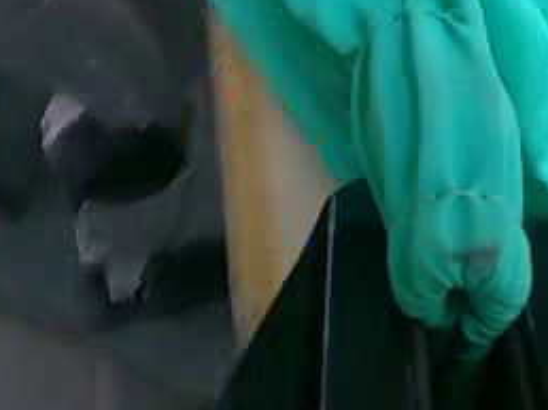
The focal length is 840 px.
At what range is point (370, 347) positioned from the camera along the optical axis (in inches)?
2.50

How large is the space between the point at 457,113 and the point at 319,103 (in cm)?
2.8

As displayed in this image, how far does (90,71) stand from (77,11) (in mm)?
72

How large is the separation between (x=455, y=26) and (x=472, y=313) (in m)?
0.03

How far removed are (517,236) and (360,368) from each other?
0.02 m

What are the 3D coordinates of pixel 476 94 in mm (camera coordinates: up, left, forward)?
(10, -18, 72)

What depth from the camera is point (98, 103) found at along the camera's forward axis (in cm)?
58.3

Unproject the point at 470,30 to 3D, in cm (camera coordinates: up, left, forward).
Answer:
(1.6, -1.8, 7.6)

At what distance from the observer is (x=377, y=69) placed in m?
0.08

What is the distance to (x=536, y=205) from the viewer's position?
7.5 cm

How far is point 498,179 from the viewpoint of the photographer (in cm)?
6.8

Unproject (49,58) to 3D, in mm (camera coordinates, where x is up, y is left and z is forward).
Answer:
(90, 135, 522)

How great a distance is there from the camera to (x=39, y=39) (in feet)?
1.64

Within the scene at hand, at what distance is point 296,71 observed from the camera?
0.10 m

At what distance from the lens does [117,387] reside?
351 mm

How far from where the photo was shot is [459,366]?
7.1 centimetres

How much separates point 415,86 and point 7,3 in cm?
42.6
